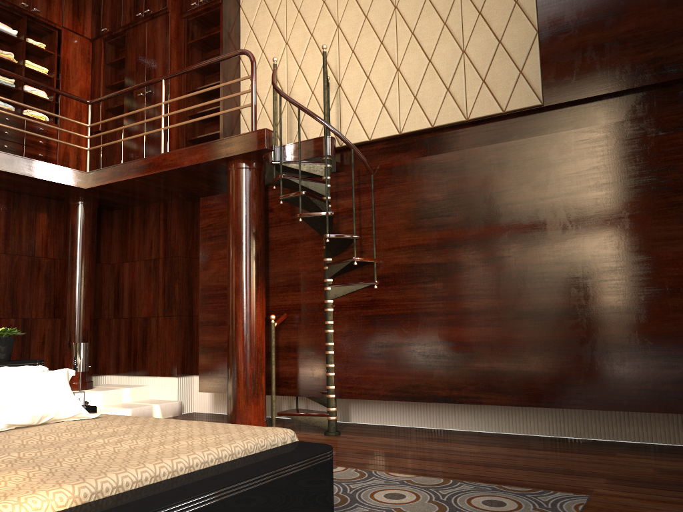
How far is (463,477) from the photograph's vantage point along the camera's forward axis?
3175 millimetres

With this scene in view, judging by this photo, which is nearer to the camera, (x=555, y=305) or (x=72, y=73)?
(x=555, y=305)

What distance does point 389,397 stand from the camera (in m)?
4.35

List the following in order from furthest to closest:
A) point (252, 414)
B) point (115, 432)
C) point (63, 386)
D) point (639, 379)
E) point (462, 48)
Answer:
1. point (462, 48)
2. point (252, 414)
3. point (639, 379)
4. point (63, 386)
5. point (115, 432)

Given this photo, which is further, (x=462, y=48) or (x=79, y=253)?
(x=79, y=253)

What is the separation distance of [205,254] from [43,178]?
62.3 inches

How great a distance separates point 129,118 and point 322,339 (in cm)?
347

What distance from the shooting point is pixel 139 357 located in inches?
245

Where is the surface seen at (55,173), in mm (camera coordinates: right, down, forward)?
(-2621, -754, 5411)

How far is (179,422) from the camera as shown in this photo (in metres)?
2.81

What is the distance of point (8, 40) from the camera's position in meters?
6.16

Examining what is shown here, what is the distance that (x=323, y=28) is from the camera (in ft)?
18.7

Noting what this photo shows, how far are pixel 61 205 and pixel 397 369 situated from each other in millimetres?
4015

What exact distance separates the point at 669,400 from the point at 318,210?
2.71 metres

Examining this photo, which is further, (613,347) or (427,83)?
(427,83)

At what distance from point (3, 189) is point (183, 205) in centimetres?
166

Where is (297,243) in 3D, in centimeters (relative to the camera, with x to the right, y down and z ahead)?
(-36, -11, 491)

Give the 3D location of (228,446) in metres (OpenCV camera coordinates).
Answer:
(-0.43, 0.72, 2.24)

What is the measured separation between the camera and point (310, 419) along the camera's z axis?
4621 mm

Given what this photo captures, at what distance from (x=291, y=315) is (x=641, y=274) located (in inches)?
103

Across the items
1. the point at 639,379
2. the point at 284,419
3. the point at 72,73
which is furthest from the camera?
the point at 72,73

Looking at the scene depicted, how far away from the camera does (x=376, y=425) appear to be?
16.4 feet

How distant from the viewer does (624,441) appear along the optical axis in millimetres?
4048
